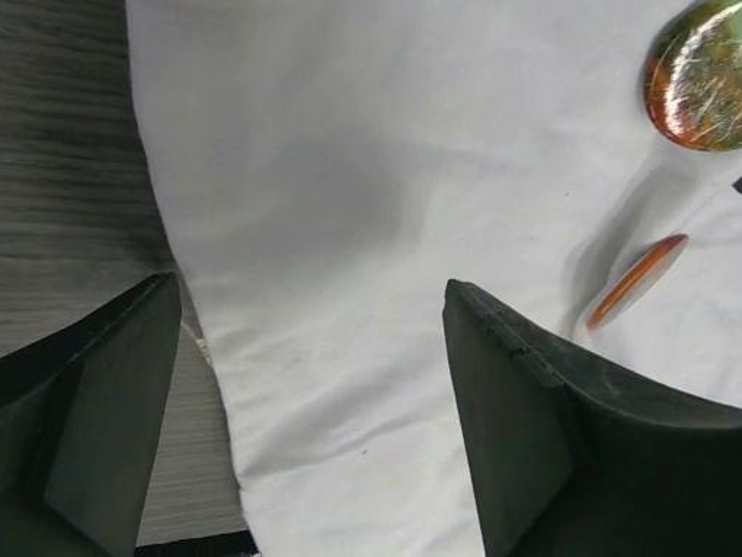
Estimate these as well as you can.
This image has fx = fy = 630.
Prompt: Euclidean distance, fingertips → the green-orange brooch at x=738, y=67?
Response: 12.4 centimeters.

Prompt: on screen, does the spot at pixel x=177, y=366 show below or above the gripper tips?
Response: Below.

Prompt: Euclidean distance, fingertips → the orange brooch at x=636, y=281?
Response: 11.5 centimeters.

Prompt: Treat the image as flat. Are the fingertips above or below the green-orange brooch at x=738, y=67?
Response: Below.

